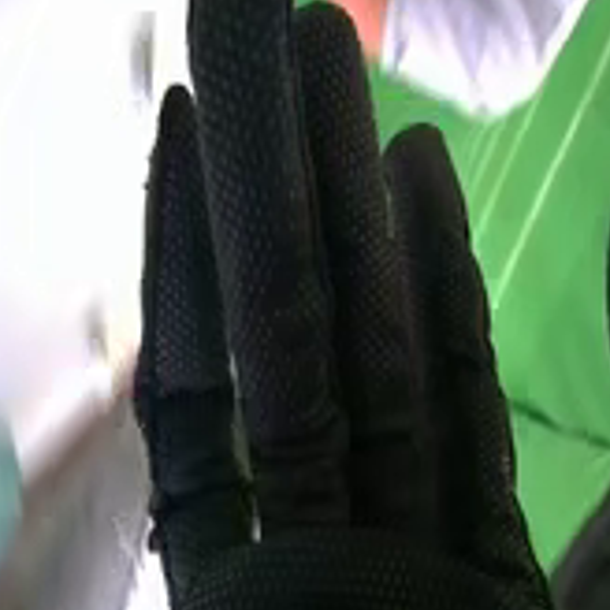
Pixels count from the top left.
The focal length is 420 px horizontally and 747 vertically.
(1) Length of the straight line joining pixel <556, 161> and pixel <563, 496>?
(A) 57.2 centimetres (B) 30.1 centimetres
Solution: (A) 57.2 centimetres
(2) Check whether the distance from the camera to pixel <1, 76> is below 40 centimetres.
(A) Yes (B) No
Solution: (A) Yes
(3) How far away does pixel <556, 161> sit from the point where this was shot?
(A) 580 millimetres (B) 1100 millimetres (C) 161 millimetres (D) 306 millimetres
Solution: (B) 1100 millimetres
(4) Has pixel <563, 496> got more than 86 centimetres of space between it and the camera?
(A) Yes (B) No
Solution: (A) Yes
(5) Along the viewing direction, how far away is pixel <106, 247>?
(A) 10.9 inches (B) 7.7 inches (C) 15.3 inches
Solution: (A) 10.9 inches
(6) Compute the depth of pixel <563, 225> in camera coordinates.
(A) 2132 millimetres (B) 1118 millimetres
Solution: (B) 1118 millimetres
